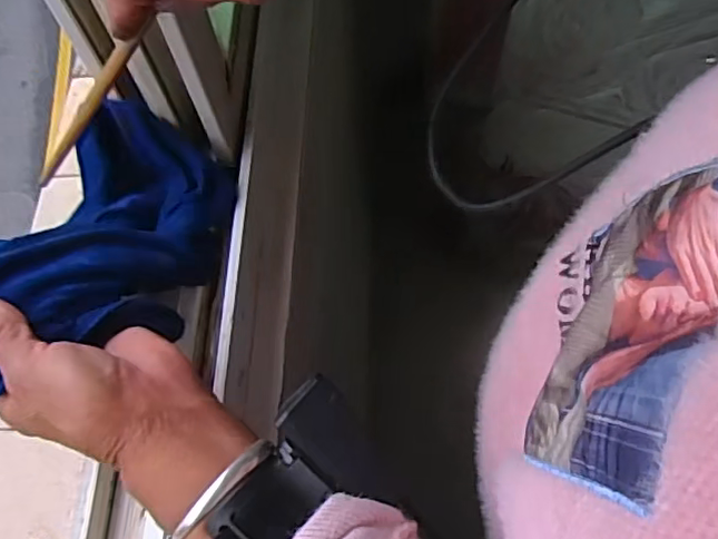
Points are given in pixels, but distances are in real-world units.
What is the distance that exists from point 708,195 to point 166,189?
336 millimetres

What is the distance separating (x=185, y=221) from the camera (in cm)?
40.9

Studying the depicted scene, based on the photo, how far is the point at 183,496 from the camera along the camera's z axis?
10.66 inches

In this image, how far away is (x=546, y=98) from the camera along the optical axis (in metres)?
0.936

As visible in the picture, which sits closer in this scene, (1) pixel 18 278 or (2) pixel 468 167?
(1) pixel 18 278

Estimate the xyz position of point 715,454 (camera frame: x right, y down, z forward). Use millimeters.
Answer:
(71, 37, 123)

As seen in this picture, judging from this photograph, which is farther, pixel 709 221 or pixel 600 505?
pixel 709 221

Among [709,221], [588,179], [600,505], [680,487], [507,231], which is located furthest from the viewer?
[507,231]

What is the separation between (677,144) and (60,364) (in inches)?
10.34

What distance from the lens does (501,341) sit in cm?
34.4

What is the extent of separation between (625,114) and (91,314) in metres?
0.790

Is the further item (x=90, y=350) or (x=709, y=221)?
(x=90, y=350)

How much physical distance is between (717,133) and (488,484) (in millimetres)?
213

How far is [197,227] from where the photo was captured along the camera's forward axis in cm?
41.3

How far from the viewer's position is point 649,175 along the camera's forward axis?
24.2cm

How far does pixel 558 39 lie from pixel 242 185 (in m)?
0.587

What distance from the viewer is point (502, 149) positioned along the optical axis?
3.396 ft

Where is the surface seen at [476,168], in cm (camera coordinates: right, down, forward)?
(19.7, -16.6, 107.3)

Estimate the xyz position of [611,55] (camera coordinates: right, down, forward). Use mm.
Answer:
(329, -277, 842)

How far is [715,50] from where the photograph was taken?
788mm

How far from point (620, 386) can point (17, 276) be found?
294 millimetres

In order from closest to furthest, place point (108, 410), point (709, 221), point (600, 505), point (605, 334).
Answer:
1. point (600, 505)
2. point (709, 221)
3. point (605, 334)
4. point (108, 410)

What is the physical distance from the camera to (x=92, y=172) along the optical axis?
0.421 metres
